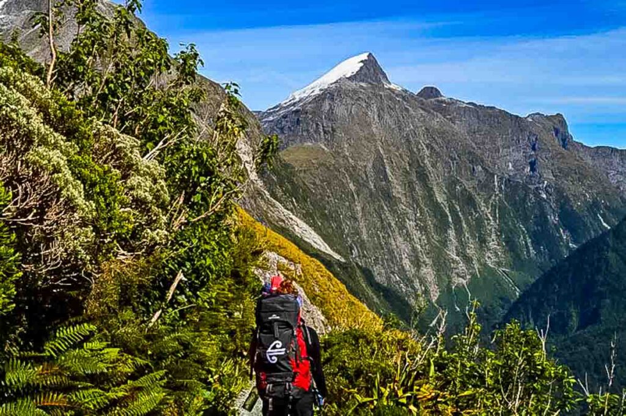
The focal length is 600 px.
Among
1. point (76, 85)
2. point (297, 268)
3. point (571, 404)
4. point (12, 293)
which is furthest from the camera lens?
point (297, 268)

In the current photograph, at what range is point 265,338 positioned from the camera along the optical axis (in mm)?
8109

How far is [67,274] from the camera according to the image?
27.8 ft

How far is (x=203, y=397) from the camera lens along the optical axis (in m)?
11.0

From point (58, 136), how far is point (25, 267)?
177 centimetres

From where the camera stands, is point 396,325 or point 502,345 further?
point 396,325

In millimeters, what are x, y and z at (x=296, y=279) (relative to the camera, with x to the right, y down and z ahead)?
(-763, 3230, 27391)

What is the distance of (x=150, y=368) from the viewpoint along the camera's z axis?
9.71 meters

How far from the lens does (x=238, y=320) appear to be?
15.2 metres

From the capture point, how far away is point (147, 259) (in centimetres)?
1032

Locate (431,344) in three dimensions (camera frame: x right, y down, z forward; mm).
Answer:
(2090, 2402, 10617)

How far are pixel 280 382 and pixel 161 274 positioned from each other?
451cm

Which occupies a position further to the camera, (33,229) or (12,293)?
(33,229)

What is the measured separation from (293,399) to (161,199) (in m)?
4.33

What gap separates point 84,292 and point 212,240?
3.55 metres

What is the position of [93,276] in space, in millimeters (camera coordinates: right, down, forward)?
(-3173, 996, 8742)

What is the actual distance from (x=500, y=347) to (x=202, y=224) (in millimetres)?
6471

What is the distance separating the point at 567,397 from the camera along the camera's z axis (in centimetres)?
1141

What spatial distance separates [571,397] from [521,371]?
4.36 feet

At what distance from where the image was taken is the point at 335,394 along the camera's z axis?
11008 mm

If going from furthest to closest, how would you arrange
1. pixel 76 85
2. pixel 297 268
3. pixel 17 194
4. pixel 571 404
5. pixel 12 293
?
pixel 297 268
pixel 76 85
pixel 571 404
pixel 17 194
pixel 12 293

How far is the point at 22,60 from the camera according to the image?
12773mm

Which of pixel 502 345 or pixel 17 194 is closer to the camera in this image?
pixel 17 194
